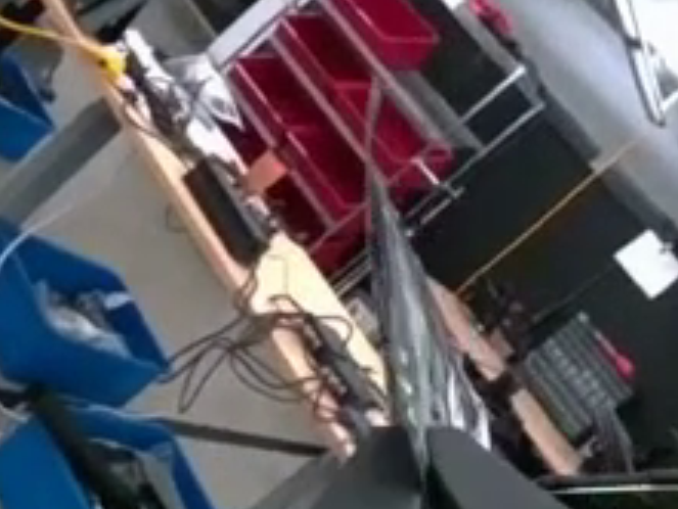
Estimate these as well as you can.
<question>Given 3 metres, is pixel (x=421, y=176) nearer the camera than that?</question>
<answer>nope</answer>
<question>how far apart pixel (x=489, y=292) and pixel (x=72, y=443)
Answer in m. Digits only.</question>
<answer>2.95</answer>
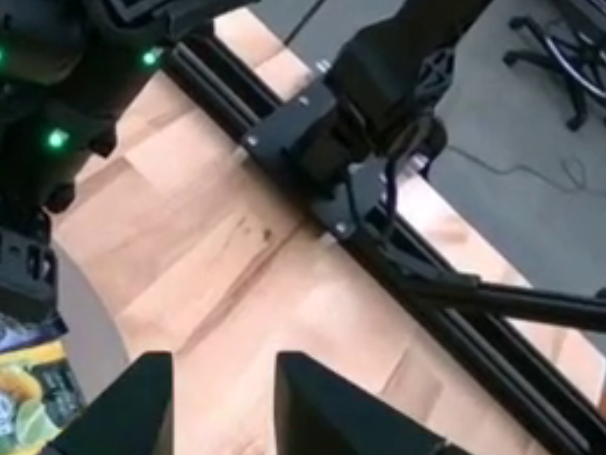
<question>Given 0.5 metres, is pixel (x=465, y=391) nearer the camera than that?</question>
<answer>nope</answer>
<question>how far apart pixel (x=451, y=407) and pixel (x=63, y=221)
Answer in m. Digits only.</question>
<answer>0.36</answer>
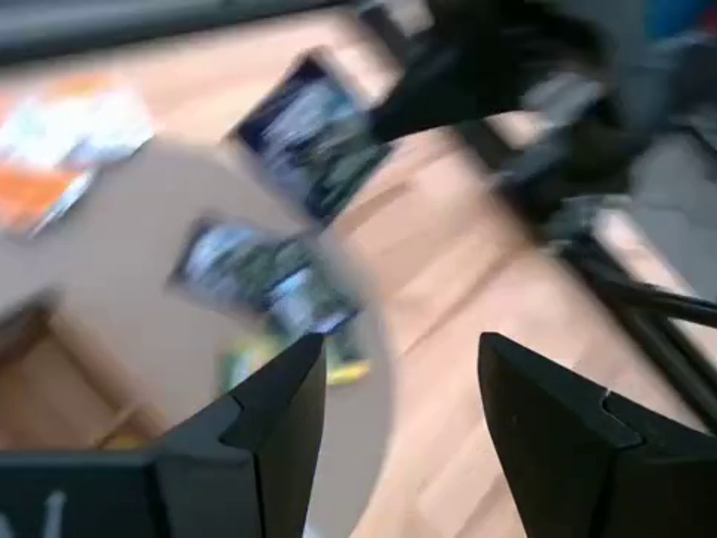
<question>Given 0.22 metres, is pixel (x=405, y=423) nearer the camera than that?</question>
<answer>nope</answer>
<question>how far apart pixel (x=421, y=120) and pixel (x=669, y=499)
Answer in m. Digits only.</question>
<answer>0.23</answer>
